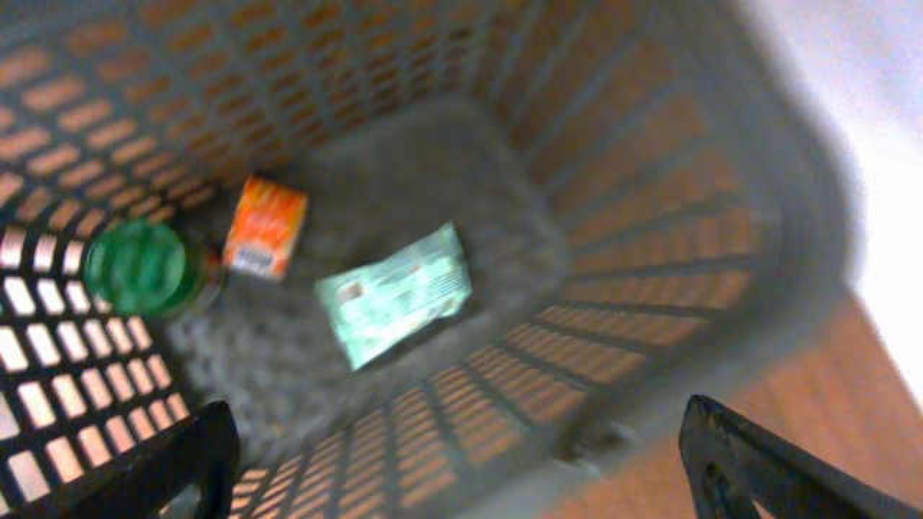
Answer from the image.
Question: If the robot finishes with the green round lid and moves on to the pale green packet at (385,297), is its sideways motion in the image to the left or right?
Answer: Right

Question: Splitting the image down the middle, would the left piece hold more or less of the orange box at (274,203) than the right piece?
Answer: More

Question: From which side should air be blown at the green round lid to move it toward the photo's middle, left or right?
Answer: Left

